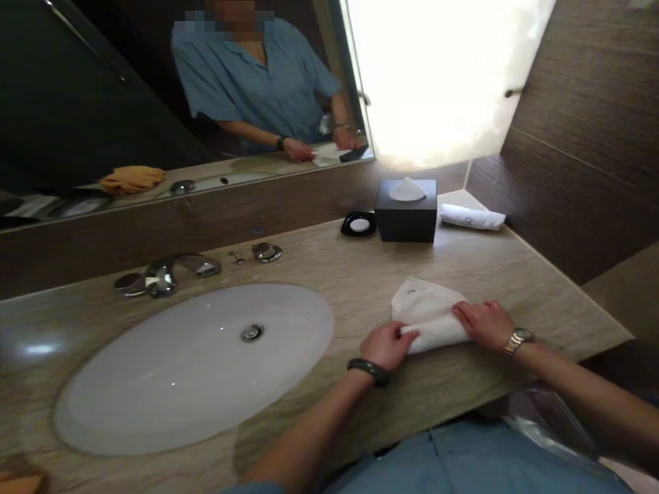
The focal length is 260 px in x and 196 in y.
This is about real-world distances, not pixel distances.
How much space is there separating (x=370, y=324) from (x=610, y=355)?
1.552ft

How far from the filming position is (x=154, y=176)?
110.6 cm

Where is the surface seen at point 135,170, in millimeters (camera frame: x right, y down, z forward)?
(-637, -353, 1096)

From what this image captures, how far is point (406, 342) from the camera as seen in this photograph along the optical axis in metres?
0.406

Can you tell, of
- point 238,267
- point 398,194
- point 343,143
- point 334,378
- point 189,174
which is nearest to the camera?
point 334,378

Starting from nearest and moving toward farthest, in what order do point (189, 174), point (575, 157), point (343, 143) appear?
point (575, 157) → point (343, 143) → point (189, 174)

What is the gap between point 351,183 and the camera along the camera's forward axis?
629 mm

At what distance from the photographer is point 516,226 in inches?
20.87

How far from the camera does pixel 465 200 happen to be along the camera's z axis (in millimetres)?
677

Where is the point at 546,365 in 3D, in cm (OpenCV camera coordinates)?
(27.3, 20.5, 27.5)

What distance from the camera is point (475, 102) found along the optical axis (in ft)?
1.272

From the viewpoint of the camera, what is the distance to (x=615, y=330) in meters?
0.355

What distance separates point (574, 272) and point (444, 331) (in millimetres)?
314

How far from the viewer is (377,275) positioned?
570mm

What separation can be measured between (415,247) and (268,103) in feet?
2.780

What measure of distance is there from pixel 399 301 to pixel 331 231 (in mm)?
318

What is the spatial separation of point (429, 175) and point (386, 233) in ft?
0.966

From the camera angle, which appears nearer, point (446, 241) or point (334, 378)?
point (334, 378)

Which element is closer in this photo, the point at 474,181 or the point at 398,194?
the point at 398,194

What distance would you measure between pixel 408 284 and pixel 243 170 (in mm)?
854

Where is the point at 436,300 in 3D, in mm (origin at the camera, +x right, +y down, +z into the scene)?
(195, 134, 449)

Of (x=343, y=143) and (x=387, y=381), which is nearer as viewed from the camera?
(x=387, y=381)

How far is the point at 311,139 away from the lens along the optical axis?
117.4 centimetres
